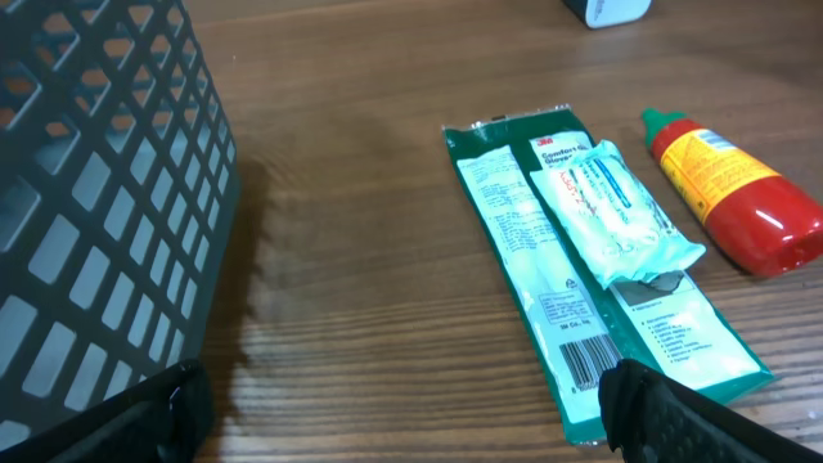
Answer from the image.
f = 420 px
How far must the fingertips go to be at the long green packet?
The distance from the fingertips to the long green packet is 25.1cm.
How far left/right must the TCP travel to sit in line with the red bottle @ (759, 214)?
The horizontal offset in the image from the tool tip to the red bottle is 23.7cm to the right.
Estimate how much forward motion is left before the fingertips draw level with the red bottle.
For the fingertips to be even with the red bottle, the arm must advance 18.8cm.
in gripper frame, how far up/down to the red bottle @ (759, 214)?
The gripper's vertical error to the red bottle @ (759, 214), expressed in its own frame, is 4.0cm down.
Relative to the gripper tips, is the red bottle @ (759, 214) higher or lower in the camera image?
In the camera image, the red bottle @ (759, 214) appears higher than the gripper tips.
